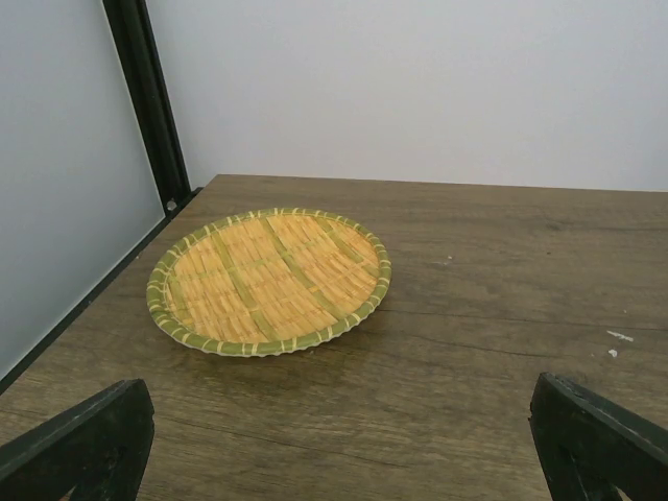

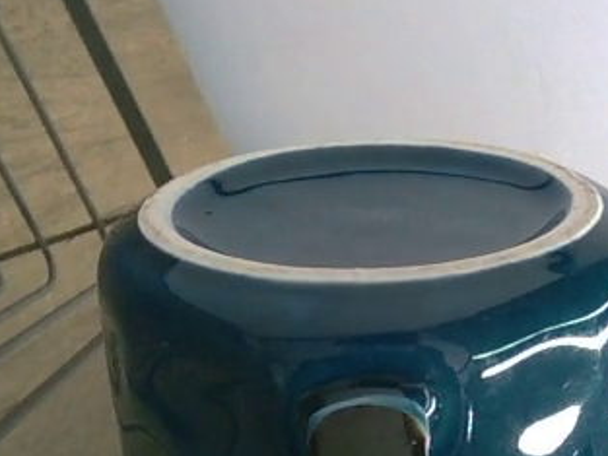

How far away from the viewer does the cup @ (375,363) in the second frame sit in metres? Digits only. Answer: 0.085
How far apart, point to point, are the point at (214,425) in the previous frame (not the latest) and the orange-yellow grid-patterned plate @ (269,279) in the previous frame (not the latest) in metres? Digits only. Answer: 0.122
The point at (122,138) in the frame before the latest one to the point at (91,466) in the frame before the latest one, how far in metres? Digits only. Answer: 0.444
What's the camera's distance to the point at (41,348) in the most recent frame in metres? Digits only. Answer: 0.395
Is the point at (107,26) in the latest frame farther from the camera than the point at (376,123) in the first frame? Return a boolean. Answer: True
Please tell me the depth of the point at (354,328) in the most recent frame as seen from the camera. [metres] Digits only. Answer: 0.087
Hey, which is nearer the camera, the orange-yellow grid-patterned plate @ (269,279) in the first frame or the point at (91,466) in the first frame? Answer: point at (91,466) in the first frame
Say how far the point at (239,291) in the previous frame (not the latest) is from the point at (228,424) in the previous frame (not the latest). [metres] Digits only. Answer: 0.106
